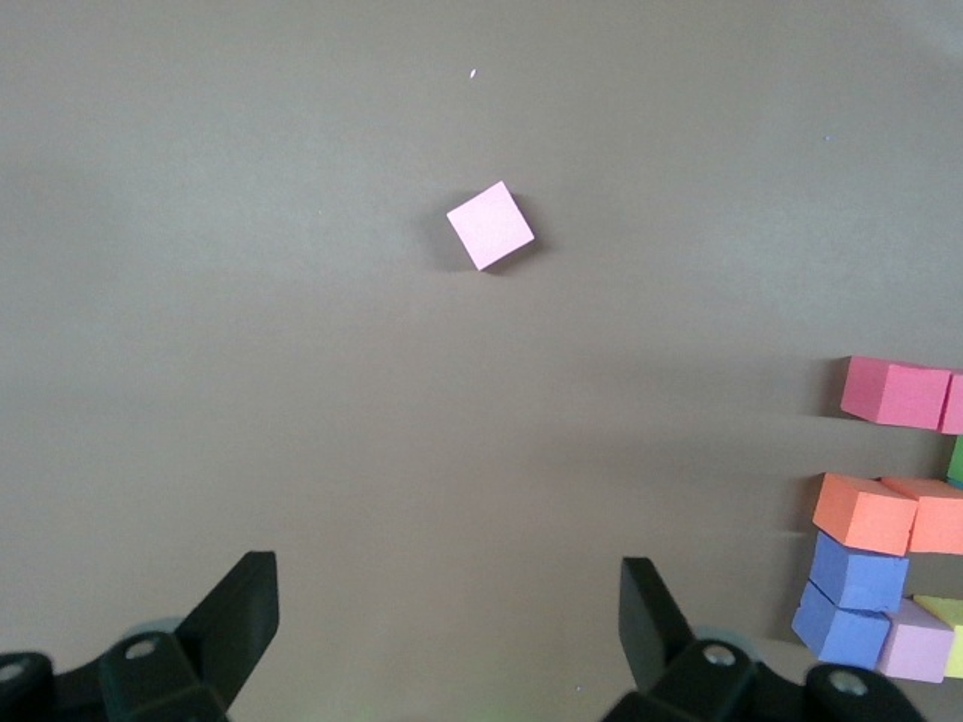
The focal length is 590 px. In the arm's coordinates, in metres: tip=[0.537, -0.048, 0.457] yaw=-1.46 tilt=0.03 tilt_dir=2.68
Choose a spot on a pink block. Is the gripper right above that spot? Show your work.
Pink block: pixel (489, 224)
Going straight down, the gripper lands at: (485, 375)
Gap right in the image ≈ 0.009 m
Gap up in the image ≈ 0.148 m
Image right, in the arm's axes = (cos(yaw), sin(yaw)) = (cos(-1.46), sin(-1.46)) = (0.111, -0.994)
Image up, in the arm's axes = (-sin(yaw), cos(yaw)) = (0.994, 0.111)
Move = gap right · image right + gap up · image up = 0.009 · (0.111, -0.994) + 0.148 · (0.994, 0.111) = (0.148, 0.007) m
Target = tip + move = (0.537, -0.048) + (0.148, 0.007) = (0.685, -0.041) m
Length of the move = √(0.148² + 0.007²) = 0.148 m
Lined up (within 0.02 m)? 0.148 ≥ 0.02, so no
